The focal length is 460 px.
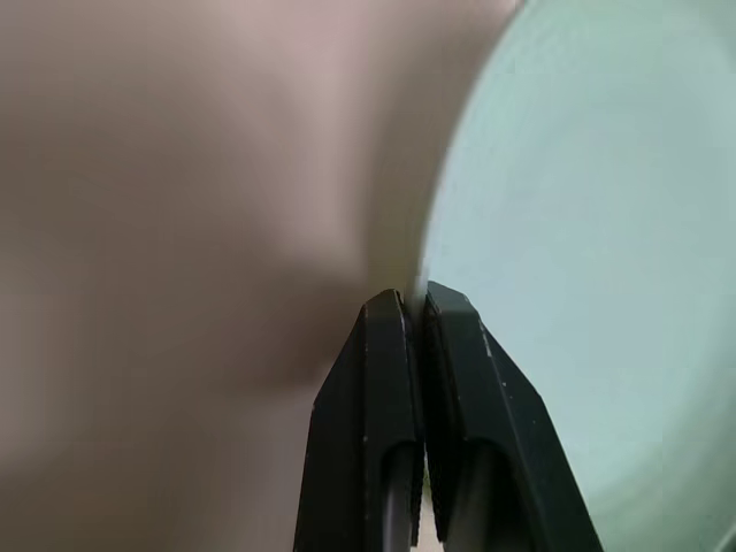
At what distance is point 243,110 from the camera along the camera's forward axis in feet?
0.312

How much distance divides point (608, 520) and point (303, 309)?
0.409 feet

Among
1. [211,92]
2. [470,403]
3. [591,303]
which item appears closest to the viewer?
[470,403]

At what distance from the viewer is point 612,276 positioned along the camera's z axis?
0.434ft

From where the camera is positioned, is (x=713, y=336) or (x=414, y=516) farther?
(x=713, y=336)

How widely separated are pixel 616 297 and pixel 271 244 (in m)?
0.103

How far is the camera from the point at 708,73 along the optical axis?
0.144m

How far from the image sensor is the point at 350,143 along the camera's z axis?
0.373 ft

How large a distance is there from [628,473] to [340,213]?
0.435 ft

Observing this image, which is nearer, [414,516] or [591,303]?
[414,516]

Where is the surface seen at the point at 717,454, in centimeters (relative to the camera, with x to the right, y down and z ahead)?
(12.7, 6.4, 16.1)

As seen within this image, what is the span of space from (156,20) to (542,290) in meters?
0.108

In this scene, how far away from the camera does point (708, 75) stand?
0.473 feet

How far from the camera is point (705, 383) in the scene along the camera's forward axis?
16.6cm

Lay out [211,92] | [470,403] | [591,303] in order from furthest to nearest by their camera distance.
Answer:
[591,303], [211,92], [470,403]

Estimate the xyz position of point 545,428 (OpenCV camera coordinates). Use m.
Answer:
(0.026, 0.022, 0.064)

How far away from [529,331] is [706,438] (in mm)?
101

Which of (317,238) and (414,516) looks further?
(317,238)

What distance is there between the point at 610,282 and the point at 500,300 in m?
0.042

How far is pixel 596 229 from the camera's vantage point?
12.9 centimetres

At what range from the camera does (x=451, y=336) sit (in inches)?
2.86

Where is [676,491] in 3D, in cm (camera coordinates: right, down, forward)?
(10.8, 7.4, 15.4)

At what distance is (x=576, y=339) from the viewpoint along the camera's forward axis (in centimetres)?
12.9
